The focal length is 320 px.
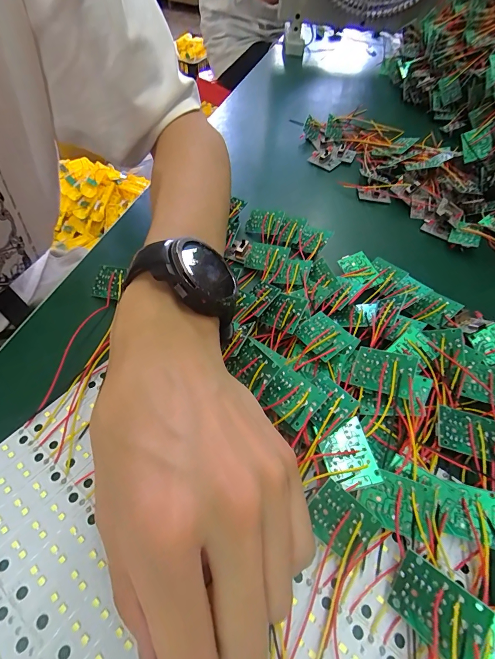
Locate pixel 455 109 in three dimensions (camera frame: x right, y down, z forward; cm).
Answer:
(32.7, -34.5, 50.2)

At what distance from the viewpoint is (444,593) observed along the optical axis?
5.25 inches

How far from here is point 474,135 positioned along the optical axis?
371 mm

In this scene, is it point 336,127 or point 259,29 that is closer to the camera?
point 336,127

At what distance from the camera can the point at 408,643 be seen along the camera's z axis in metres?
0.141

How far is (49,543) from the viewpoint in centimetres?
15.6

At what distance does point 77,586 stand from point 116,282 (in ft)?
0.606

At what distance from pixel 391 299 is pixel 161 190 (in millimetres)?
180

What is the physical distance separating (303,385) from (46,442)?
0.151 meters

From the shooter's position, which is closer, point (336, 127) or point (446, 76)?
point (336, 127)

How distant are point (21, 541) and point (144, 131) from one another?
0.296m

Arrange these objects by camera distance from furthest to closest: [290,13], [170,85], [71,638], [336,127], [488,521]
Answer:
[290,13]
[336,127]
[170,85]
[488,521]
[71,638]

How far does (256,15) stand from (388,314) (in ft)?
4.820

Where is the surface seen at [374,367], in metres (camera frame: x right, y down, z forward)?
(0.079, 0.024, 0.199)

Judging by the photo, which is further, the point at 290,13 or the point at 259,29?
the point at 259,29

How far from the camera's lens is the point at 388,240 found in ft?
1.186

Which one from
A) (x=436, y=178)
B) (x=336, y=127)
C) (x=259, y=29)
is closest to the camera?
(x=436, y=178)

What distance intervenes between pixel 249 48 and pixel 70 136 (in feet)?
4.223

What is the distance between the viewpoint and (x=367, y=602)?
0.493 feet

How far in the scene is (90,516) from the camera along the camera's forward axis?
0.164 metres

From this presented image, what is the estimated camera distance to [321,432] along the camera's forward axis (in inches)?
6.79

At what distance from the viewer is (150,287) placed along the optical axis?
0.167 m

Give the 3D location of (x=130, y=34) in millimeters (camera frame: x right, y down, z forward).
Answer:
(-84, -210, 228)
